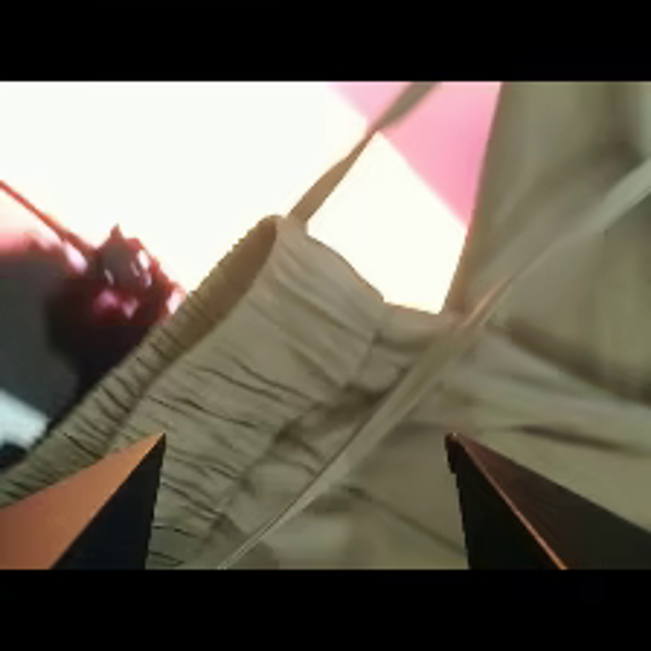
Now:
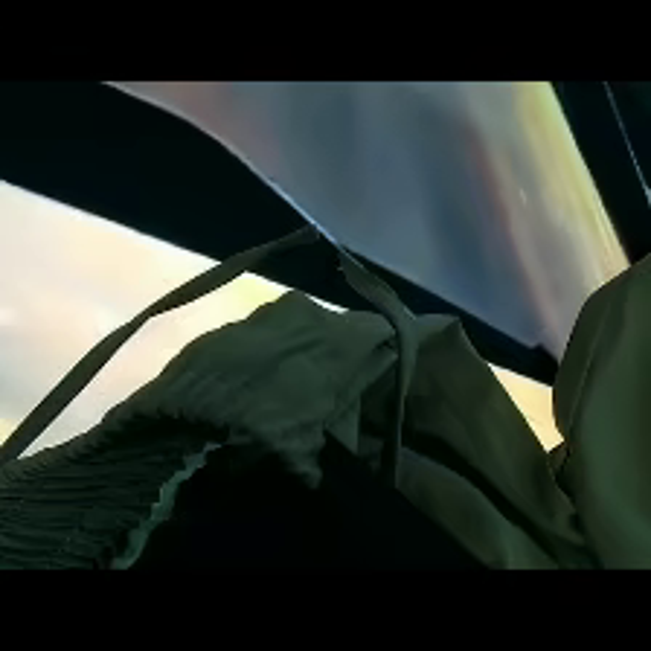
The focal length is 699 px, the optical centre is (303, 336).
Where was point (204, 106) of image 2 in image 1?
out of view
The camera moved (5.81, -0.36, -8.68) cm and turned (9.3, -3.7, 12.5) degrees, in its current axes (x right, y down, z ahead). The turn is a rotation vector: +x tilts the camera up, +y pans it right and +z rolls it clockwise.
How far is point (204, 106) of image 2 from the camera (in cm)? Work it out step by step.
Same point in image 1: out of view, so can't triangulate
Depth ≈ 36.9 cm
